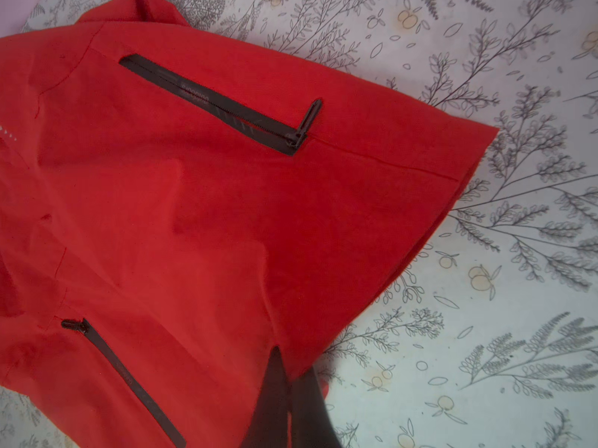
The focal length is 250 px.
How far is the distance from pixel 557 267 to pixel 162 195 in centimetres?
23.5

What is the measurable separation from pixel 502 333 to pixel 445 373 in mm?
40

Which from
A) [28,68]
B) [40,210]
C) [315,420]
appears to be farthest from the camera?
[40,210]

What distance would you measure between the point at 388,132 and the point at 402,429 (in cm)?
18.2

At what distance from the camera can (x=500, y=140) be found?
151 millimetres

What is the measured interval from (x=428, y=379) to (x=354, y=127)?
15.9cm

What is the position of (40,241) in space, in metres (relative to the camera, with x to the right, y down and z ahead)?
(-0.280, 0.018, 0.260)

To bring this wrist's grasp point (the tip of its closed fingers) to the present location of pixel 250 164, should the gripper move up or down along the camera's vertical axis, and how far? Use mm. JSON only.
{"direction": "up", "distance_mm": 87}

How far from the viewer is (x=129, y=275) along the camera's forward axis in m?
0.17

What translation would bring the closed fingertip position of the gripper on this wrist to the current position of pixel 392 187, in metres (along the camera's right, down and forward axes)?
(0.063, -0.071, 0.066)

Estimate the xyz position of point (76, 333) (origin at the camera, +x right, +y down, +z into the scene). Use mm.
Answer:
(-250, 114, 272)

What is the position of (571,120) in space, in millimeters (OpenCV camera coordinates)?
(146, -52, 140)

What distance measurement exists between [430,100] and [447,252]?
0.09m

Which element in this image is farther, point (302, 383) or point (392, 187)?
point (392, 187)

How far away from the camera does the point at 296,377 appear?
0.259 feet

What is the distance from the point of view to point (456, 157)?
6.06 inches

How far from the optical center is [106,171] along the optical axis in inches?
7.11

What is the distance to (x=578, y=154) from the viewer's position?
140 millimetres

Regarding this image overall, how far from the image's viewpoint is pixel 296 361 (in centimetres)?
8.5

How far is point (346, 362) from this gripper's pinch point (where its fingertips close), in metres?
0.11

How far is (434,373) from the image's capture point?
6.47 inches

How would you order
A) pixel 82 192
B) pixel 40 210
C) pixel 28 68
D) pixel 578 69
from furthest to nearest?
pixel 40 210 → pixel 28 68 → pixel 82 192 → pixel 578 69

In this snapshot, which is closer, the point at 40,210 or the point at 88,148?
the point at 88,148

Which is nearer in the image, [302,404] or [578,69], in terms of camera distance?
[302,404]

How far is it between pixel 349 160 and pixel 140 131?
0.16 m

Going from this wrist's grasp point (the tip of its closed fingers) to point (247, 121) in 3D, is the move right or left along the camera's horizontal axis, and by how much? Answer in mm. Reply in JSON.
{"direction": "left", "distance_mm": 34}

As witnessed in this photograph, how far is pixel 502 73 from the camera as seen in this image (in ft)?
0.49
